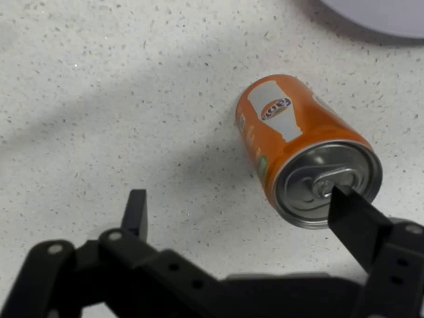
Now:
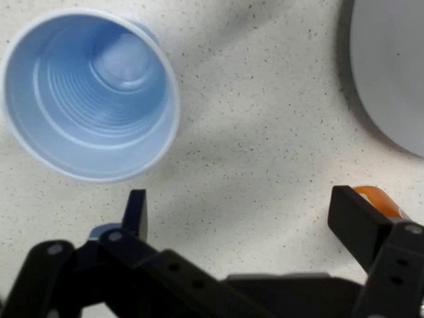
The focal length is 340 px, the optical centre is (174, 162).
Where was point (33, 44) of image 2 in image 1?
out of view
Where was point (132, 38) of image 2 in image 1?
out of view
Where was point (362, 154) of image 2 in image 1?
[274, 25]
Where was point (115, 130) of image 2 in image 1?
out of view
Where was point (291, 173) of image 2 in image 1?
[179, 50]
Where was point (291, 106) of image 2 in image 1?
out of view
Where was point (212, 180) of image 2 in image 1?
[70, 56]
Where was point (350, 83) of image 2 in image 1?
out of view
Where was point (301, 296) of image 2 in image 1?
on the gripper
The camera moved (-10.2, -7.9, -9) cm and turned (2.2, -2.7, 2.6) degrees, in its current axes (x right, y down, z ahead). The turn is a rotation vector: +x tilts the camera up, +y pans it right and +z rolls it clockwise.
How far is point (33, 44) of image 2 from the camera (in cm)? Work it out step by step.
In image 1: out of view, so can't triangulate
Depth by eye ≈ 17.1 cm
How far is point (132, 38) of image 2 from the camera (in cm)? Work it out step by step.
In image 1: out of view, so can't triangulate
Depth by eye ≈ 27.0 cm
